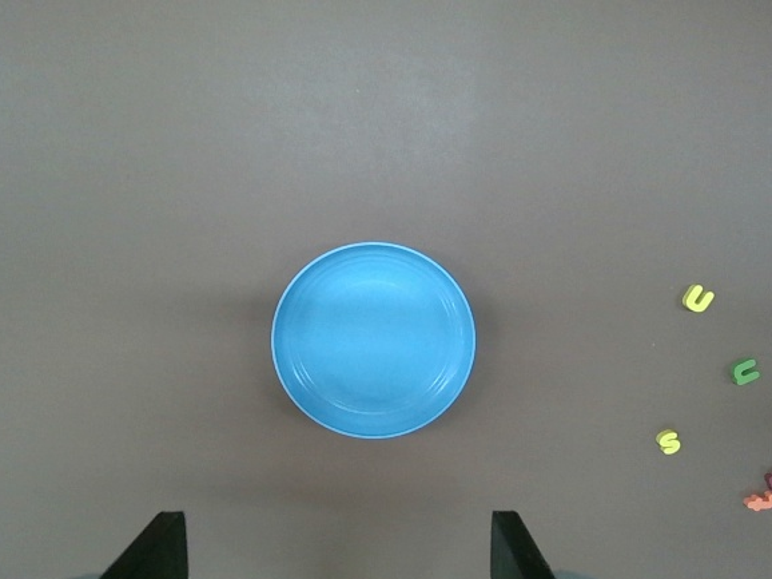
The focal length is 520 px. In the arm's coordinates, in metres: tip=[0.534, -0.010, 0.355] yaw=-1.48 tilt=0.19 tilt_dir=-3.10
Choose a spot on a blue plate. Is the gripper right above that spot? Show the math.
Blue plate: at (373, 334)
Spot straight below the gripper: (364, 291)
Gap right in the picture ≈ 0.008 m
Gap up in the picture ≈ -0.044 m
Picture right, in the arm's axes = (cos(yaw), sin(yaw)) = (cos(-1.48), sin(-1.48)) = (0.091, -0.996)
Picture up, in the arm's axes = (-sin(yaw), cos(yaw)) = (0.996, 0.091)
Move = gap right × picture right + gap up × picture up = 0.008 × (0.091, -0.996) + (-0.044) × (0.996, 0.091) = (-0.043, -0.012) m
Goal = tip + move = (0.534, -0.010) + (-0.043, -0.012) = (0.491, -0.022) m
Distance to move = √((-0.043)² + (-0.012)²) = 0.045 m
Lined up (within 0.02 m)? 0.045 ≥ 0.02, so no
